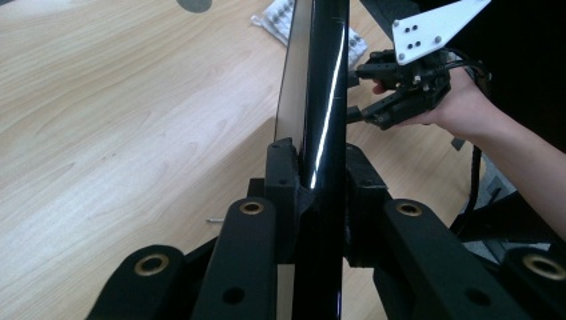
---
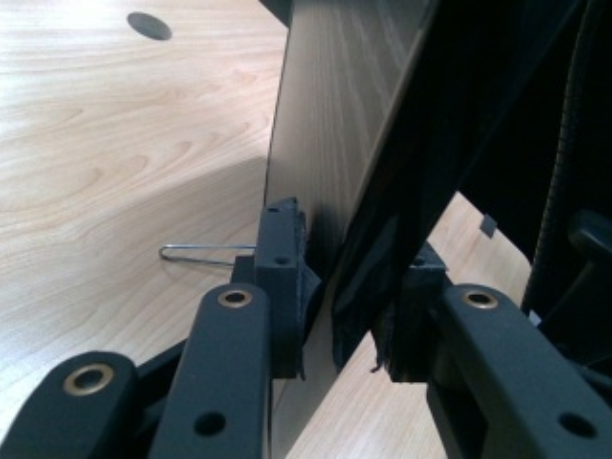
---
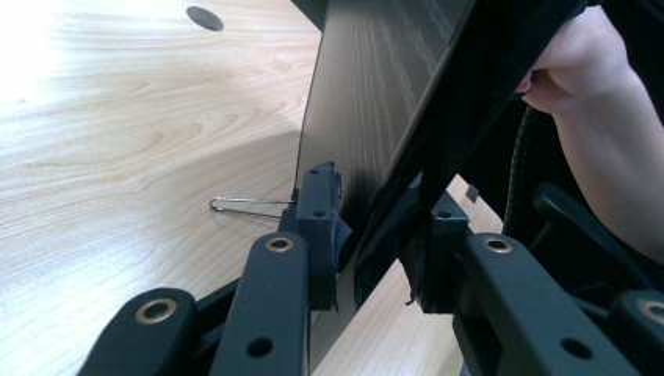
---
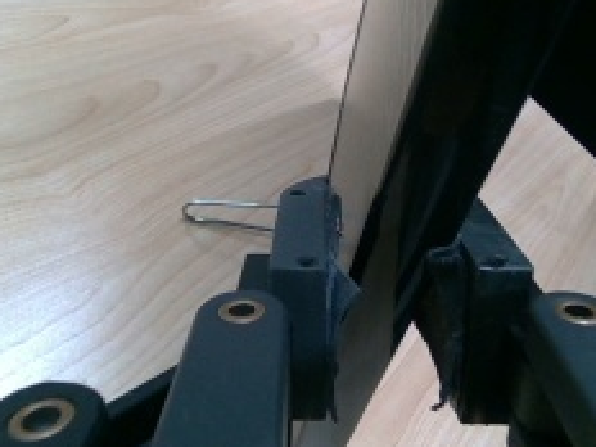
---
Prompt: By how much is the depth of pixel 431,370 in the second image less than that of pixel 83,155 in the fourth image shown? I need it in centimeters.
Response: 19.5 centimeters.

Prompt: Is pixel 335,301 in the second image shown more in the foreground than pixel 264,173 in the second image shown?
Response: Yep.

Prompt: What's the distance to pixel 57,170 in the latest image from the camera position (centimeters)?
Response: 26.7 centimeters.

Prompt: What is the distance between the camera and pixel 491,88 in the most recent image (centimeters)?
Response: 6.8 centimeters.

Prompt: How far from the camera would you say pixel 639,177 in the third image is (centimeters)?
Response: 30.2 centimeters.

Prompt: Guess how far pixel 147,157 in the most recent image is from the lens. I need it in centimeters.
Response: 29.6 centimeters.

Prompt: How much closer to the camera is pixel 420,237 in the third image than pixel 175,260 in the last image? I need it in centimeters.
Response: 18.4 centimeters.

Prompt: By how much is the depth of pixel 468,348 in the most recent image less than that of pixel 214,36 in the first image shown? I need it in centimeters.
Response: 31.6 centimeters.

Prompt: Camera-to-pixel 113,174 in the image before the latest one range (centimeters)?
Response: 25.6 centimeters.

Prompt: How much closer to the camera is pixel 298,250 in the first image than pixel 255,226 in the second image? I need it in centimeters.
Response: 26.9 centimeters.

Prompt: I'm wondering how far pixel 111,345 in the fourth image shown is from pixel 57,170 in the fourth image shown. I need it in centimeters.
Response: 9.1 centimeters.

